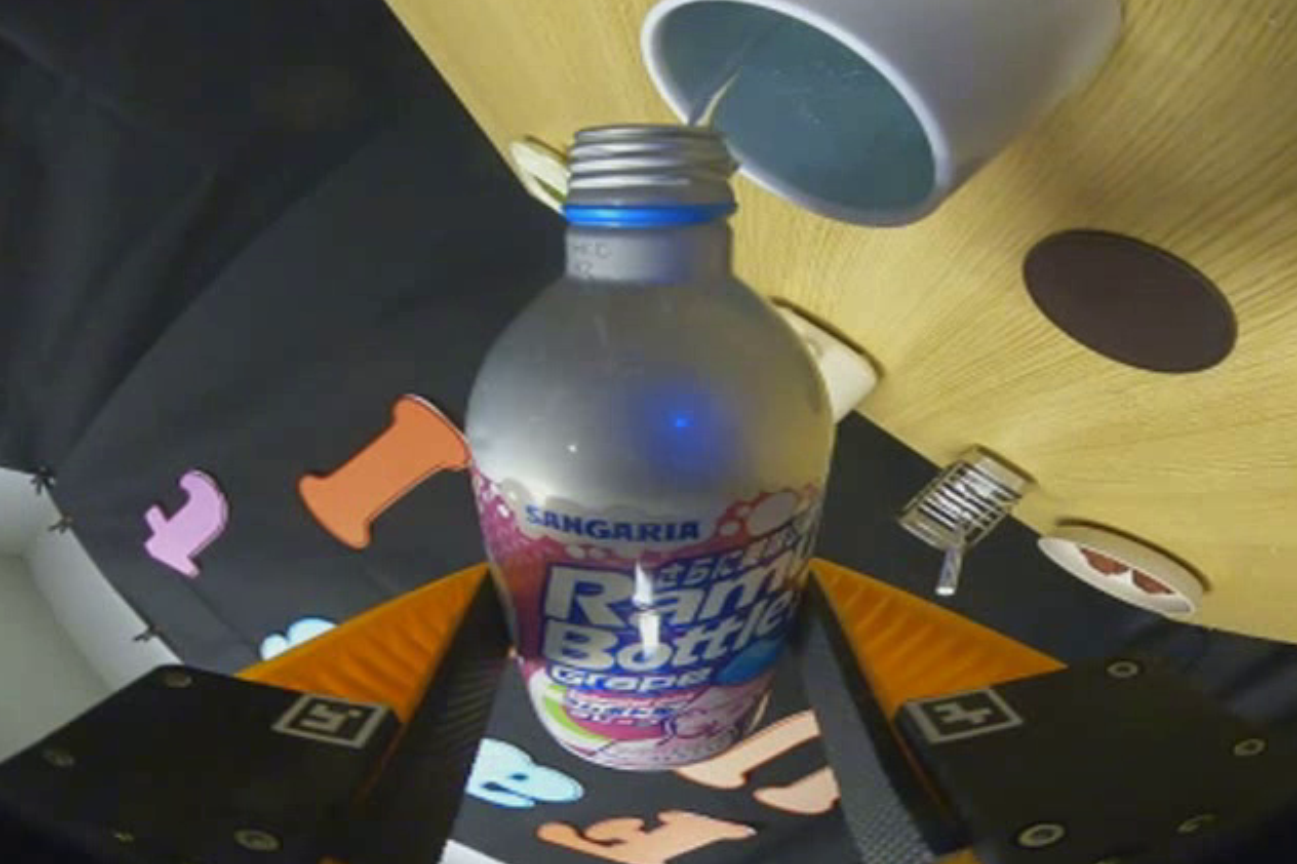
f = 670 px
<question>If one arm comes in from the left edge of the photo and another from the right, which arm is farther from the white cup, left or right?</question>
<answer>Left.</answer>
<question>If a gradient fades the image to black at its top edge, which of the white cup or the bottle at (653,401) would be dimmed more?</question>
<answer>The white cup.</answer>
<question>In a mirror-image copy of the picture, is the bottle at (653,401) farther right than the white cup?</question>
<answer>Yes.</answer>
